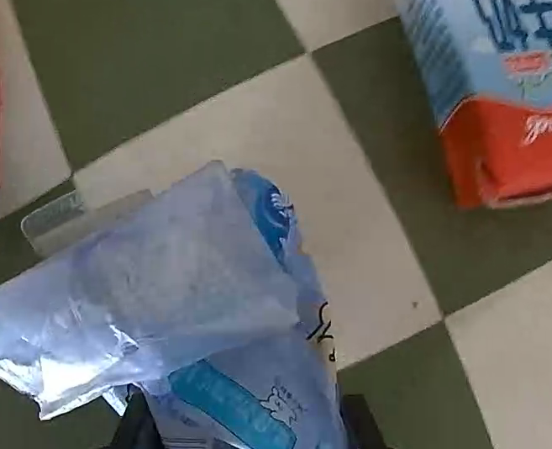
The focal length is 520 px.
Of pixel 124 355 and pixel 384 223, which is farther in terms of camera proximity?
pixel 384 223

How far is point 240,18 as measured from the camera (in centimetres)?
13.2

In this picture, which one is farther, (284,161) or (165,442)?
(284,161)

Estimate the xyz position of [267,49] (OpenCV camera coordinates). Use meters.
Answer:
(-0.002, -0.046, 0.131)

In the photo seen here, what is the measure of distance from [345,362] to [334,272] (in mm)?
22

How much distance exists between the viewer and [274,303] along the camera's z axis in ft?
0.316

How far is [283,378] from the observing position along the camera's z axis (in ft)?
0.314

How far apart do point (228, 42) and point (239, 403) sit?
91 millimetres

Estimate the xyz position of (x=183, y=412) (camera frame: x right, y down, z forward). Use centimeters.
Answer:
(-1.8, 3.6, 9.4)

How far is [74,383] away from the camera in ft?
0.308

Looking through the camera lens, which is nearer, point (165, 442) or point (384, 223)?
point (165, 442)

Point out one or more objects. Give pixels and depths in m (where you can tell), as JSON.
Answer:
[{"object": "crumpled blue plastic bag", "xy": [201, 369], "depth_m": 0.096}, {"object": "milk carton", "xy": [512, 33]}, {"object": "green-and-cream checkered tablecloth", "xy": [545, 293]}]

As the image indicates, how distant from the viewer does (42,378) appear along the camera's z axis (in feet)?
0.310

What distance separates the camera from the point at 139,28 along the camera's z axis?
0.134 m

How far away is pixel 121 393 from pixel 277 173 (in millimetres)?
64

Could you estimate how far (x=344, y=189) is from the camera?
12.6 centimetres

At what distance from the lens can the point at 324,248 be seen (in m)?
0.125

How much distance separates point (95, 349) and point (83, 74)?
0.080 metres
